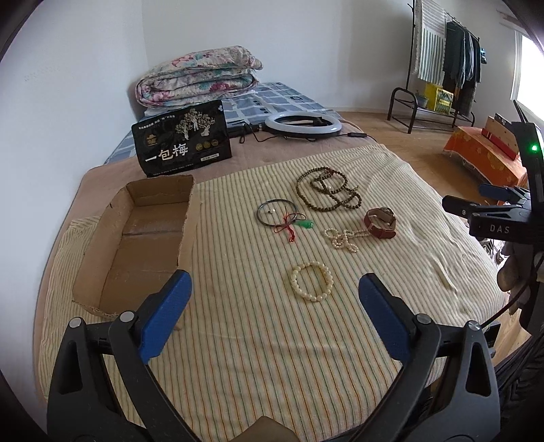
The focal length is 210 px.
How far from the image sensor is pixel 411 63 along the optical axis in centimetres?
116.7

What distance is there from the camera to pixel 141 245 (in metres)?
0.311

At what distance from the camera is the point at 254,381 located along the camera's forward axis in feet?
0.594

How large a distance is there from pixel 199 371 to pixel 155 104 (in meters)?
1.241

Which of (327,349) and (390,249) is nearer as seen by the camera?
(327,349)

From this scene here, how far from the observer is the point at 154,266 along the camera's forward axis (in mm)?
283

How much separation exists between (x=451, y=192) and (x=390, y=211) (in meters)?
1.072

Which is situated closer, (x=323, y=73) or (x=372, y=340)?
(x=372, y=340)

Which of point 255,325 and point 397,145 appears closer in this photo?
point 255,325

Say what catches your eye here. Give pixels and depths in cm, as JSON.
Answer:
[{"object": "striped cloth", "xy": [237, 340], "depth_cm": 21.8}]

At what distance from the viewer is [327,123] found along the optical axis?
0.628 meters

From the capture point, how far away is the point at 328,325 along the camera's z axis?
227 mm

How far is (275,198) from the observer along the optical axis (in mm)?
395

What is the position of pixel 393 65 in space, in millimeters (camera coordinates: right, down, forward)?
(1243, -1545, 1484)

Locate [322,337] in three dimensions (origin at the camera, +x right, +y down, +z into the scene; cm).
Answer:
(6.0, 14.7, 21.7)

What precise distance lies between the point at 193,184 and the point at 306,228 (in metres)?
0.201

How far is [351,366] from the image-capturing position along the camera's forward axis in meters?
0.186

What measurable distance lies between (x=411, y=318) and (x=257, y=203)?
1.112ft
